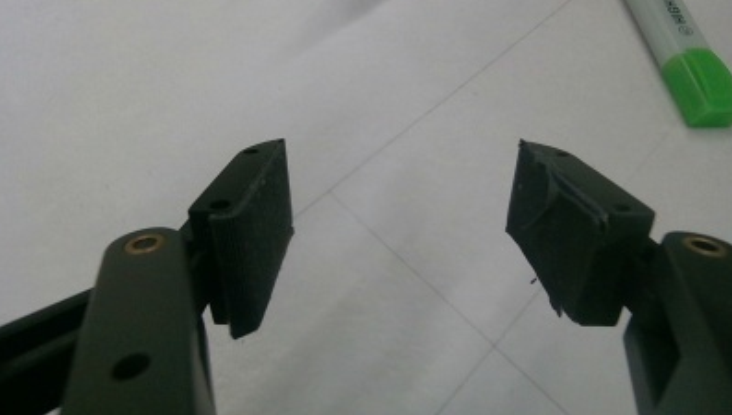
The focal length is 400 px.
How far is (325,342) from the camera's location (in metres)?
0.148

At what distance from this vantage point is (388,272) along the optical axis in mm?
161

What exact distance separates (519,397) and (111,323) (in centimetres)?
13.1

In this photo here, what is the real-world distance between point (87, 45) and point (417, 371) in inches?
9.62

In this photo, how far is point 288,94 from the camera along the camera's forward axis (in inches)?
8.20

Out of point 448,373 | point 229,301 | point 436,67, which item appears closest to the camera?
point 229,301

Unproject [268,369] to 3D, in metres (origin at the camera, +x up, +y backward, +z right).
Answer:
(-0.058, -0.144, -0.035)

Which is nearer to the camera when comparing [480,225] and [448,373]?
[448,373]

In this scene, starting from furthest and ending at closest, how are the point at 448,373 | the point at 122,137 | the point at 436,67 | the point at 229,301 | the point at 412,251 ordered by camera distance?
1. the point at 436,67
2. the point at 122,137
3. the point at 412,251
4. the point at 448,373
5. the point at 229,301

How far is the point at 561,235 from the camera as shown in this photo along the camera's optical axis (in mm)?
89

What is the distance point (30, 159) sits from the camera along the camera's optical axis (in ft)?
0.617

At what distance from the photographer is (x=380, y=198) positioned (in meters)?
0.177

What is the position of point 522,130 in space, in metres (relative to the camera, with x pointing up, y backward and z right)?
(0.038, -0.196, 0.078)

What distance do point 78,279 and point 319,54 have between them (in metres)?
0.157

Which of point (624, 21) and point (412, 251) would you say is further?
point (624, 21)

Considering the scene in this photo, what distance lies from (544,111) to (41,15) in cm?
29.1

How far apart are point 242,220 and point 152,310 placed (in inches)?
0.96

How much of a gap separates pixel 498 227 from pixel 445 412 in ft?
0.250

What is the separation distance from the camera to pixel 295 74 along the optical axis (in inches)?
8.47

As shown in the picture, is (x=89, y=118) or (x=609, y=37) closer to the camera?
(x=89, y=118)

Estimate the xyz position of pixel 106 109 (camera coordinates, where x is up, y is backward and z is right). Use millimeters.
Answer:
(49, -203, -131)

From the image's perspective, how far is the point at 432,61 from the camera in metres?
0.219

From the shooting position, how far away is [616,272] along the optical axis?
7.8 centimetres
